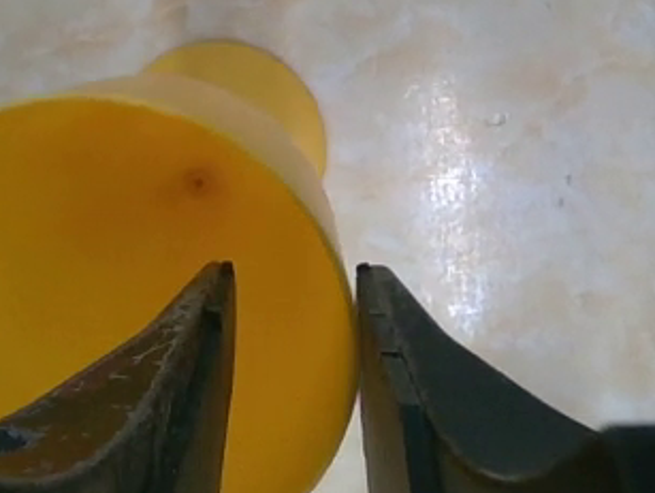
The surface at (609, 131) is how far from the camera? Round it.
approximately 29 centimetres

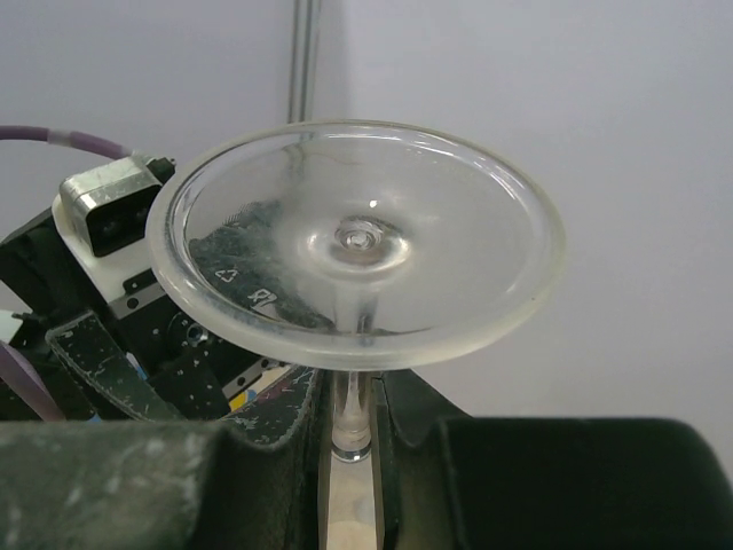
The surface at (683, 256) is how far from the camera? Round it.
approximately 32 centimetres

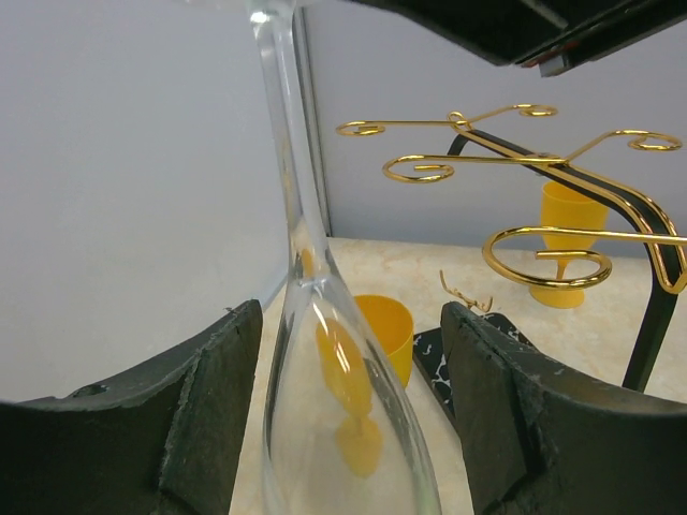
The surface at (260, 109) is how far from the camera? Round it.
approximately 65 centimetres

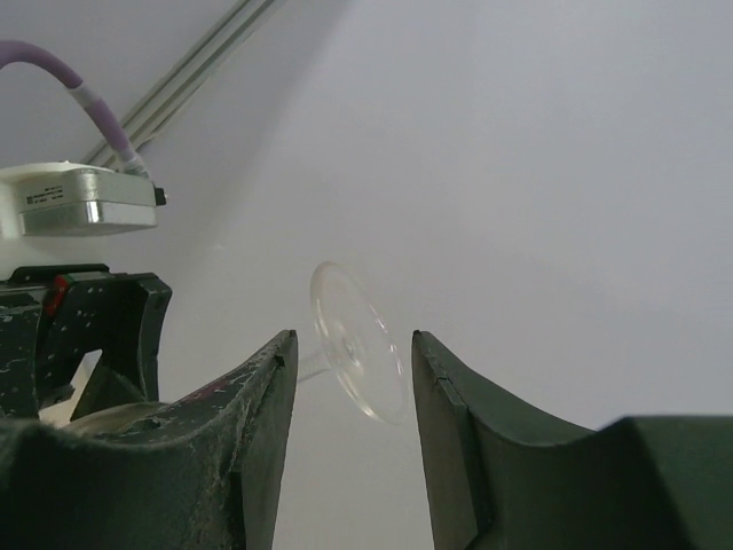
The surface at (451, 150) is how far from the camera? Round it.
approximately 50 centimetres

